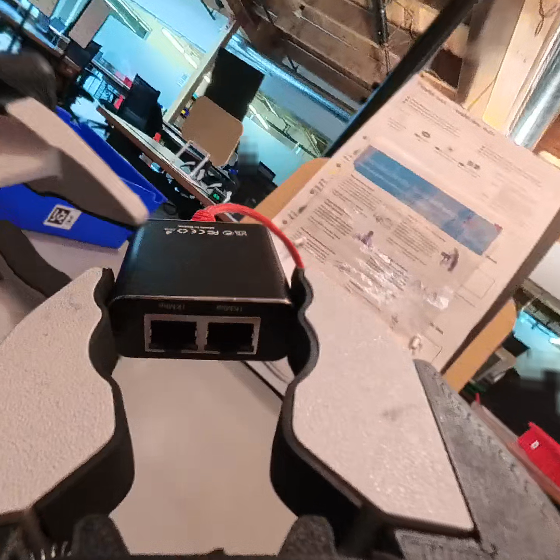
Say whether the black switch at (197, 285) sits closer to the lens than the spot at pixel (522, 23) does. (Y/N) Y.
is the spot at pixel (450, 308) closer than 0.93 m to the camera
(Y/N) Y.
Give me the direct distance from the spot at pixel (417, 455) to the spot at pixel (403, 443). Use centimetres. 0.3 cm.
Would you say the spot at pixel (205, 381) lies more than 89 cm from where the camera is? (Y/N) N.
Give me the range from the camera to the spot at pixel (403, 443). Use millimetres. 76 mm.
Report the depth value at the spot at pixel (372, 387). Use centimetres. 8.7 cm.
